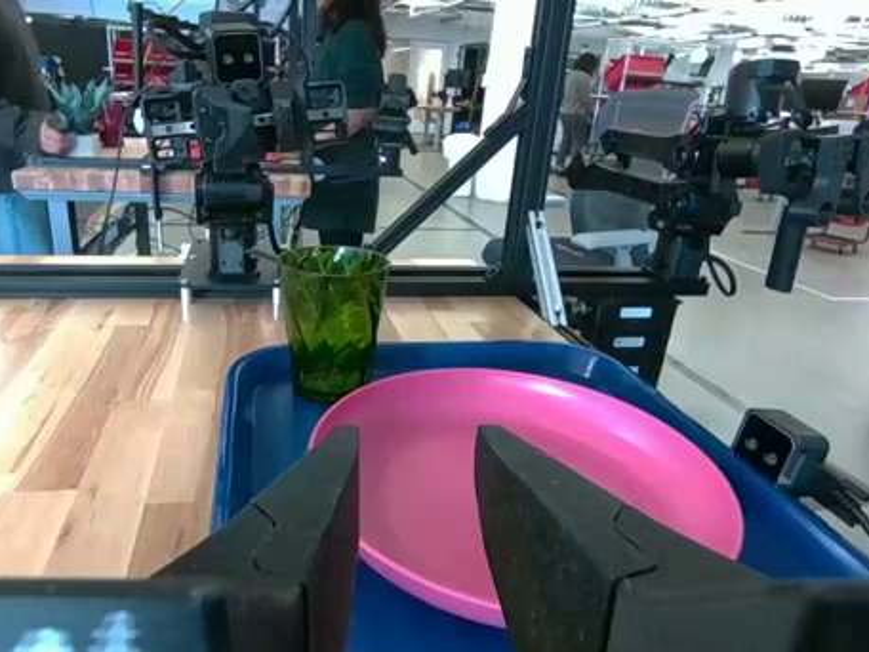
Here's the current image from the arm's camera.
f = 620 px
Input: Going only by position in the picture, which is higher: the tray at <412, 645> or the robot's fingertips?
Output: The robot's fingertips are higher in the picture.
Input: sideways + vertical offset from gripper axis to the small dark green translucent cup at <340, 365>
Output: Move 3.4 centimeters left and 12.6 centimeters down.
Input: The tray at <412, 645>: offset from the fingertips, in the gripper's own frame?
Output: Go 1.1 centimeters right, 18.0 centimeters down and 13.4 centimeters forward.
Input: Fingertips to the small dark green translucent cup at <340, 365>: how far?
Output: I'd put it at 38.8 centimeters.
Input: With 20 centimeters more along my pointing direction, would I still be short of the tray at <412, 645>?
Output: No
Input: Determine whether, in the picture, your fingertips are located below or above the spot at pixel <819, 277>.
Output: The fingertips appear below the spot at pixel <819, 277> in the picture.
